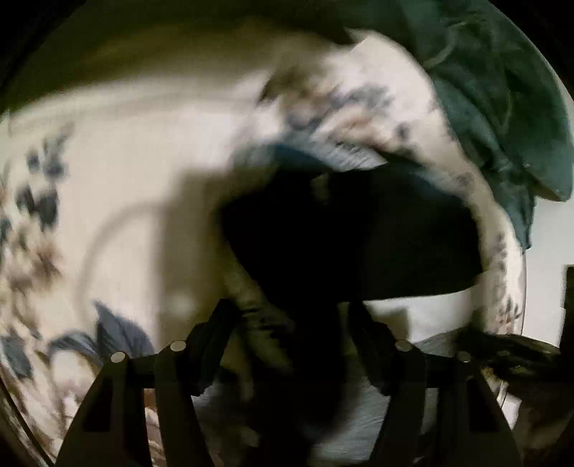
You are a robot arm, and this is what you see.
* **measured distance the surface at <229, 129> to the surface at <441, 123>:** 32 centimetres
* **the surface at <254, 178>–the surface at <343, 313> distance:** 10 centimetres
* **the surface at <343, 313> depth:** 13 centimetres
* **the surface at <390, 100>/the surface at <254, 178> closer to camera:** the surface at <254, 178>
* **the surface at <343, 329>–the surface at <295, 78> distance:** 21 centimetres
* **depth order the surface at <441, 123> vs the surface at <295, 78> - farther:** the surface at <441, 123>
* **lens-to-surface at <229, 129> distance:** 14 centimetres
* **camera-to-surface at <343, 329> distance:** 13 centimetres
